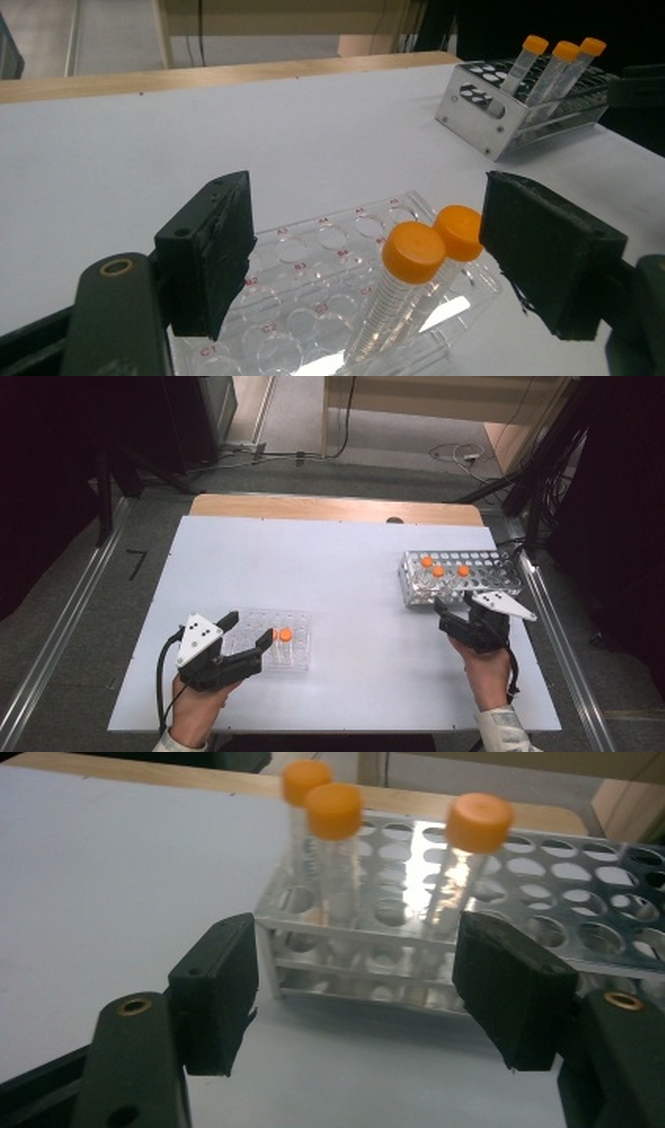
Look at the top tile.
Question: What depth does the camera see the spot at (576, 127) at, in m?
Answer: It's 0.471m away.

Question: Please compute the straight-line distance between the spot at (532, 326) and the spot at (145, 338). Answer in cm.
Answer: Straight line: 26.9cm.

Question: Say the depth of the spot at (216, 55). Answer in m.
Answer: That's 2.112m.

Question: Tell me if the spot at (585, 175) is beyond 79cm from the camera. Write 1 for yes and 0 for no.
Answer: 0

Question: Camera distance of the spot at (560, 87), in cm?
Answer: 38.1cm or so.

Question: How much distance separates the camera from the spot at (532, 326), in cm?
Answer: 24.1cm or so.

